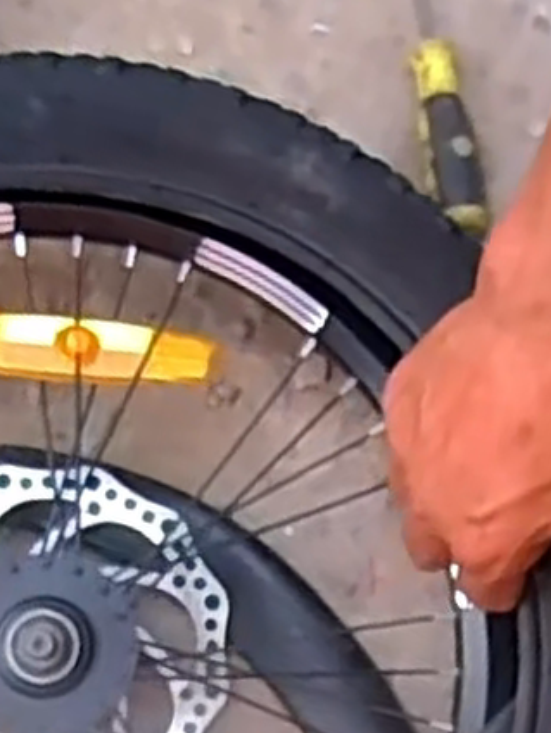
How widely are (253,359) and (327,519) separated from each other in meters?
0.083

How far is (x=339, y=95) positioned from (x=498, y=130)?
8.0cm

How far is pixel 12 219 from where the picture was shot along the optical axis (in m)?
0.509

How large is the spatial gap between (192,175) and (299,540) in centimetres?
17.0

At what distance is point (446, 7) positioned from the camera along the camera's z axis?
2.181 ft

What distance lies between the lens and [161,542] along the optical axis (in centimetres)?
53.6

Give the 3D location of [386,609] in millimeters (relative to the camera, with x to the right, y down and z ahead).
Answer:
(49, 108, 549)

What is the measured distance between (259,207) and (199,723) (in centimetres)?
21.5

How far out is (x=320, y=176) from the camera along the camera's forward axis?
485 mm

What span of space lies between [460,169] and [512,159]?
1.91 inches

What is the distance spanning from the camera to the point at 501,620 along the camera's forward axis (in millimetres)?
474

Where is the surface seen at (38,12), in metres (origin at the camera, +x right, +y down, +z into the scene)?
(-0.121, -0.179, 0.665)

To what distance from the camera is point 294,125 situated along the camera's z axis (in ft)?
1.627

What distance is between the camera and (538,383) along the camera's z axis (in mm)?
391

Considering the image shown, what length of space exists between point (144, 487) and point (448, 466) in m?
0.166

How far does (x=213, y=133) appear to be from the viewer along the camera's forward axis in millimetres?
488

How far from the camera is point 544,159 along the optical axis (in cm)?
37.6

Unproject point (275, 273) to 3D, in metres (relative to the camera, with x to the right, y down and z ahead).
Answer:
(0.000, -0.037, 0.512)
